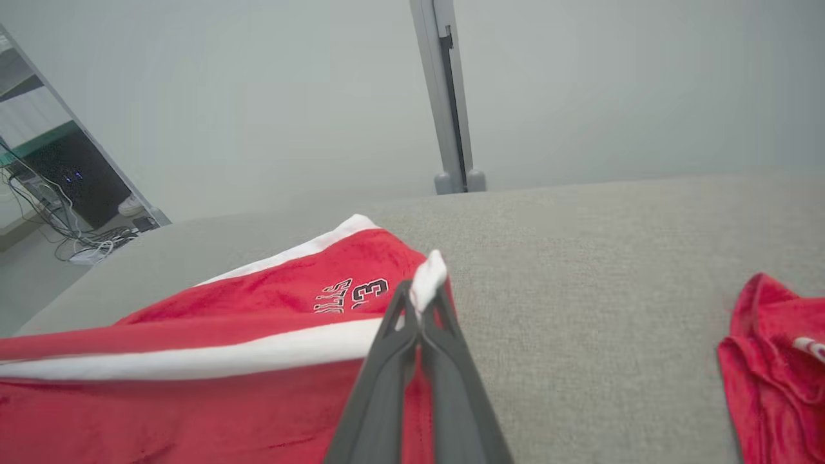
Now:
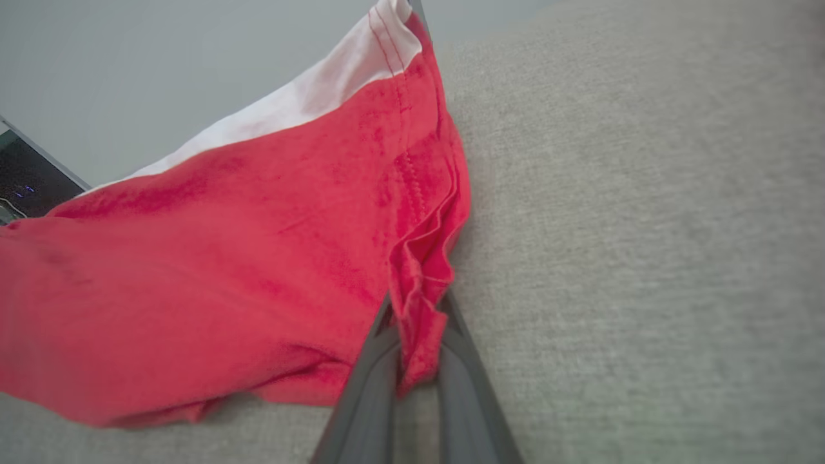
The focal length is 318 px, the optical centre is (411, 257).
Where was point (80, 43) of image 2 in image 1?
[177, 92]
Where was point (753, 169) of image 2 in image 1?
[641, 431]
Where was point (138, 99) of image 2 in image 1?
[212, 144]
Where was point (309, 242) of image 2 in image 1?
hidden
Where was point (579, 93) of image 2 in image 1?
[562, 325]
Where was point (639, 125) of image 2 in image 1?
[590, 371]
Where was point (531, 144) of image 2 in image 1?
[524, 360]
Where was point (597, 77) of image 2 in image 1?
[577, 313]
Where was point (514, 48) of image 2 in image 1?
[530, 250]
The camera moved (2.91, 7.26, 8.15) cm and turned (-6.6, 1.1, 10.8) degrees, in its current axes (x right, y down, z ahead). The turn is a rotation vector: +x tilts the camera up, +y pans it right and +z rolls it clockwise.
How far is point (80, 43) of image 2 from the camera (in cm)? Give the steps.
In image 1: (177, 92)
Lens distortion: too large to triangulate
Estimated depth: about 59.5 cm
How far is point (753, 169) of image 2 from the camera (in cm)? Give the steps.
In image 1: (641, 431)
Lens distortion: too large to triangulate
Estimated depth: about 8.7 cm
